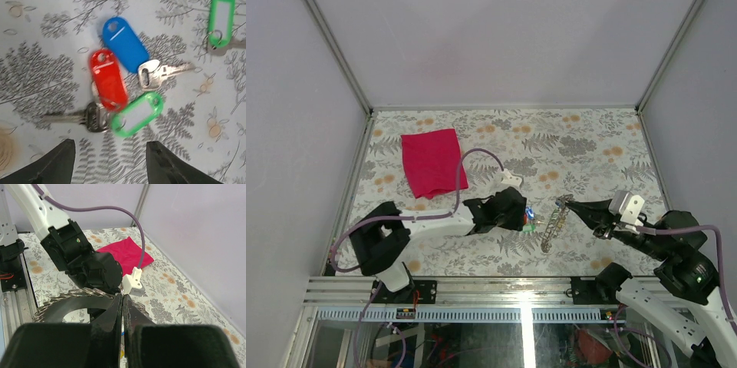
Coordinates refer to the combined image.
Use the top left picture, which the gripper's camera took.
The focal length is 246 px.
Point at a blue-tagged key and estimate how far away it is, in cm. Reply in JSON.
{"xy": [126, 44], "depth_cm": 18.2}
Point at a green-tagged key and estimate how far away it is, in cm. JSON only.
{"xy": [136, 113], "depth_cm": 20.0}
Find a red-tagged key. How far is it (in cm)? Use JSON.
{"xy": [108, 78], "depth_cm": 18.5}
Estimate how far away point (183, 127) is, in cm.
21.8
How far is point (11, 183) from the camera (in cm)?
8.1
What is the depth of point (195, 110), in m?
0.218
